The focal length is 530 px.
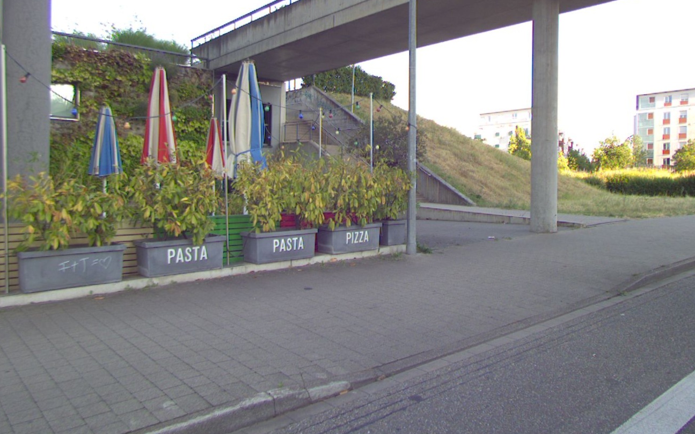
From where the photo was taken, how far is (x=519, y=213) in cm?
1605

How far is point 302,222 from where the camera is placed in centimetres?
828

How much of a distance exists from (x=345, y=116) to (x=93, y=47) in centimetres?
1117

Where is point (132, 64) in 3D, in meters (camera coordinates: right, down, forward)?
(-7.86, -5.37, 19.33)

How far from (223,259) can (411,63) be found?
426cm

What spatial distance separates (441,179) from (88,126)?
13.0 metres

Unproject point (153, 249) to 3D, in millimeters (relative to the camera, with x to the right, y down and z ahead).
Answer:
(-2294, 369, 6439)

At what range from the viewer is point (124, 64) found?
18904 millimetres

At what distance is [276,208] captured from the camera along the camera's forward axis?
7346 mm

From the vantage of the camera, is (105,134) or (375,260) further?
(105,134)

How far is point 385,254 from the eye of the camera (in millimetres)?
8730

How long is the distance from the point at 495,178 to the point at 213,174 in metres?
19.4

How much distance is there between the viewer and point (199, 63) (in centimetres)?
2234

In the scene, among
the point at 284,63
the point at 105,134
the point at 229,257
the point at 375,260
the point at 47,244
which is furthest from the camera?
the point at 284,63

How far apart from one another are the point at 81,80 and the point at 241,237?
44.8 feet

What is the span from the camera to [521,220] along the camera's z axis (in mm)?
14695

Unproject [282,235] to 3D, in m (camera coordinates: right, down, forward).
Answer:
(-0.91, 0.24, 7.50)

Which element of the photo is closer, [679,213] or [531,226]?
[531,226]

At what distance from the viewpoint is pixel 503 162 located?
28.5m

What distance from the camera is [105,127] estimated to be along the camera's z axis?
1561 centimetres

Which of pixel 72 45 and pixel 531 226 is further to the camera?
pixel 72 45

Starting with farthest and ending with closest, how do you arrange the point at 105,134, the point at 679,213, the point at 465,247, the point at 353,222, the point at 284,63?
the point at 284,63 > the point at 679,213 > the point at 105,134 > the point at 465,247 > the point at 353,222

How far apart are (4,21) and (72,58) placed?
39.5ft
